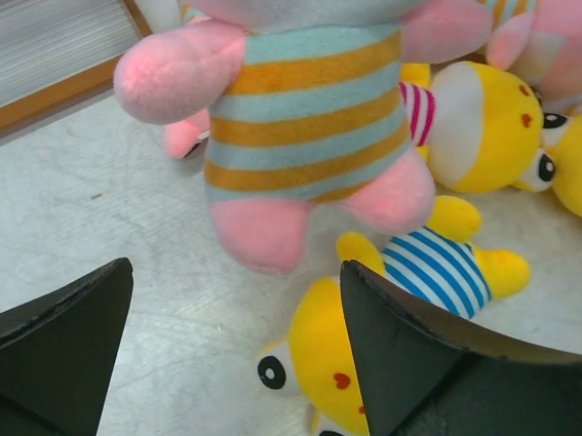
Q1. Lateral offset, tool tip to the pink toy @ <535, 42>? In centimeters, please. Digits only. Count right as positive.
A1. +23.7

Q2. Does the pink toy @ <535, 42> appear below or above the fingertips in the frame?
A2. above

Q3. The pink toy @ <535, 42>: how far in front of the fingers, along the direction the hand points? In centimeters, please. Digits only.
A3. 24.7

